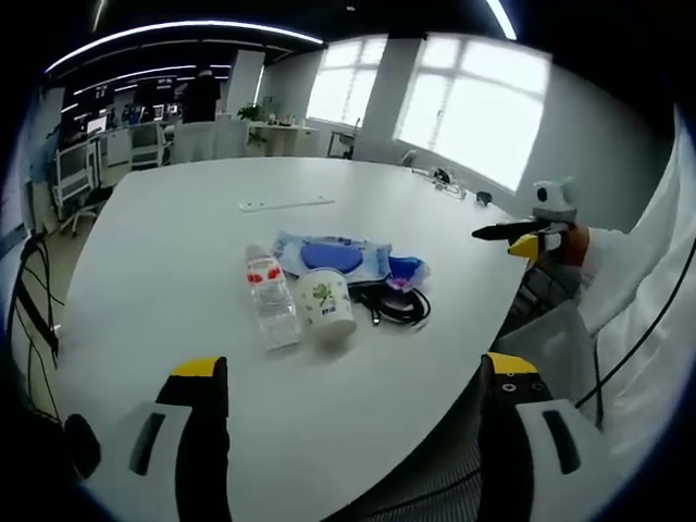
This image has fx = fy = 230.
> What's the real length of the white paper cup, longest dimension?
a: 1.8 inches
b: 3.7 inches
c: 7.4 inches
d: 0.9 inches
b
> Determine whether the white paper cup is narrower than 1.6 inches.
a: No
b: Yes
a
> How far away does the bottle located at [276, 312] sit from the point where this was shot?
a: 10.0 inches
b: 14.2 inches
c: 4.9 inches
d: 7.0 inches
a
